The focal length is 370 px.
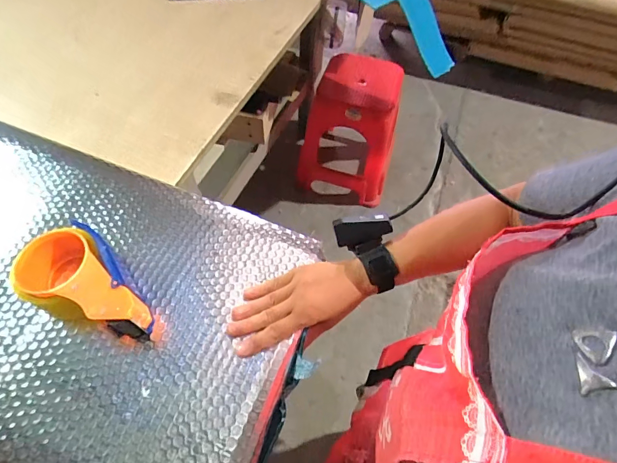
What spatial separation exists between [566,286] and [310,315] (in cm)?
25.6

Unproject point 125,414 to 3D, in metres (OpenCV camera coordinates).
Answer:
(-0.189, 0.190, 0.382)

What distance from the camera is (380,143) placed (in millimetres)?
1456

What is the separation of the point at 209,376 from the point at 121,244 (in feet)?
0.690

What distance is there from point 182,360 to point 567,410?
0.352 metres

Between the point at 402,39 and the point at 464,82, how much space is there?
0.455 metres

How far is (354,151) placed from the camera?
6.171ft

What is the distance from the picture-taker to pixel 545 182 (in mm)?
376

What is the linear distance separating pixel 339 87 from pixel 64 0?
2.745ft

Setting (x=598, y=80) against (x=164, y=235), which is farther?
(x=598, y=80)

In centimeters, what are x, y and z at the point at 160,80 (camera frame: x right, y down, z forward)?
(-31.9, -32.6, 79.7)

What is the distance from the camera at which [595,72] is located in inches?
73.76

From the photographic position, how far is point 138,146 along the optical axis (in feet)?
2.352

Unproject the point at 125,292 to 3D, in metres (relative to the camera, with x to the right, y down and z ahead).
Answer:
(-0.193, 0.064, 0.390)

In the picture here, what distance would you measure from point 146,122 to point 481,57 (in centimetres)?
204.1

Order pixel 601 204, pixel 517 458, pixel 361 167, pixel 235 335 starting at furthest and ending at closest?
pixel 361 167 > pixel 235 335 > pixel 601 204 > pixel 517 458

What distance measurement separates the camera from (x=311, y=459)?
113.2cm

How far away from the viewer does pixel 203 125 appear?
75.1 cm

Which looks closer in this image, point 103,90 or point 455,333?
point 455,333

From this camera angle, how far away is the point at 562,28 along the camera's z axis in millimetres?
1849

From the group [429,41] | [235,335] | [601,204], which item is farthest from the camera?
[429,41]

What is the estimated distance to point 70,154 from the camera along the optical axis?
0.566 meters

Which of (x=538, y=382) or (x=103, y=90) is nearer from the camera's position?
(x=538, y=382)
